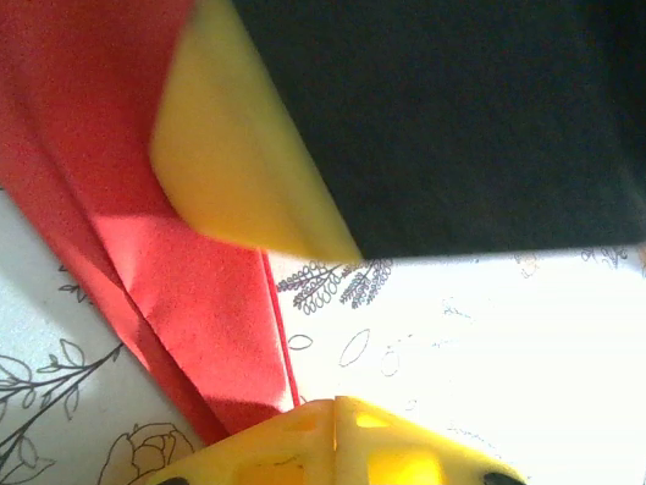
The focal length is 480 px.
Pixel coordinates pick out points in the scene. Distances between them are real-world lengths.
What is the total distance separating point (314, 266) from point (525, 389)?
84 millimetres

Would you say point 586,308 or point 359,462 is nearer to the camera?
point 359,462

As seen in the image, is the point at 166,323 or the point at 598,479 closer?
the point at 166,323

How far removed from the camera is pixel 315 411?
8.3 cm

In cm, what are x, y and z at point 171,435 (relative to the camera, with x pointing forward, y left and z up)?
(8.0, 2.6, -3.3)

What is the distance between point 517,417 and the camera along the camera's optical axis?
13.8 cm

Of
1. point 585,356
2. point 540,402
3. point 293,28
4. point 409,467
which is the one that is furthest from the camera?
point 585,356

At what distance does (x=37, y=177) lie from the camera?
7.4 cm

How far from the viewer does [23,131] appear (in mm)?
74

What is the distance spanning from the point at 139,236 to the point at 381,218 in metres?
0.05

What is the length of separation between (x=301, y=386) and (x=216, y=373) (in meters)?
0.02

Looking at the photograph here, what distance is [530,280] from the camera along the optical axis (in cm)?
15.3

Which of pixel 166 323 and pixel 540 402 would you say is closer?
pixel 166 323

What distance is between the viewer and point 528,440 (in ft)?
0.46

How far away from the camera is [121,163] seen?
3.21 inches

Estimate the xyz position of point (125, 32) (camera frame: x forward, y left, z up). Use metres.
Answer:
(0.084, 0.035, 0.037)

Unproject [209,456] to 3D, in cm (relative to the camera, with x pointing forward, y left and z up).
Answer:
(7.0, 1.7, -3.2)

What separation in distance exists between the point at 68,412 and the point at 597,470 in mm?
169

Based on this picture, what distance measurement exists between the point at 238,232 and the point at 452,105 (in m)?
0.03

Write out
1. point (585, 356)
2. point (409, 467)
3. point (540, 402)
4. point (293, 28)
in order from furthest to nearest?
point (585, 356) > point (540, 402) > point (409, 467) > point (293, 28)

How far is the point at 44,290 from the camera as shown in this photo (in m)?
0.07

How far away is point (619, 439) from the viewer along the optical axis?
17.3 centimetres
